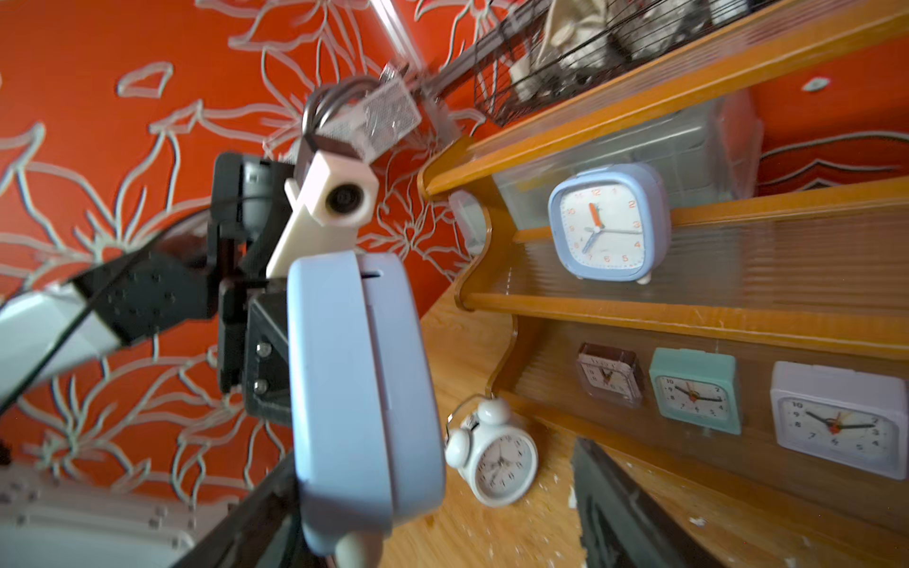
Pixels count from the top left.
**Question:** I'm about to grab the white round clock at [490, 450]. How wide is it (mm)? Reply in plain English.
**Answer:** I'd put it at 78 mm.

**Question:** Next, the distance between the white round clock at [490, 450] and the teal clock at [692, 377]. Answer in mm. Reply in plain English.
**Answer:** Estimated: 199 mm.

